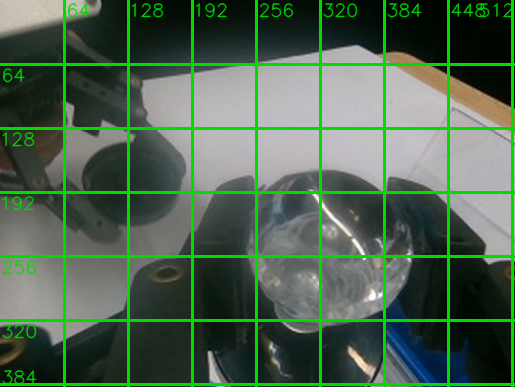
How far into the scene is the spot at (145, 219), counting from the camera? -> 21.7 cm
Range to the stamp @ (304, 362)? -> 9.2 cm
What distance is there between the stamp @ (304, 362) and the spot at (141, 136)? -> 18.6 cm
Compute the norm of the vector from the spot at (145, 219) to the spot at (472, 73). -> 147.0 cm
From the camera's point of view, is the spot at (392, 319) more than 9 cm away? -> yes
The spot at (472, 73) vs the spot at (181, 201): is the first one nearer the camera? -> no
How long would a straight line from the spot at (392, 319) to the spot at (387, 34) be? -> 141.8 cm
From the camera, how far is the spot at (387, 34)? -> 141.6 cm
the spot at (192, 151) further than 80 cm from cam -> no
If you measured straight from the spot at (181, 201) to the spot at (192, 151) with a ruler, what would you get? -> 7.1 cm
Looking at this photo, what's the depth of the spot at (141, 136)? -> 24.2 cm
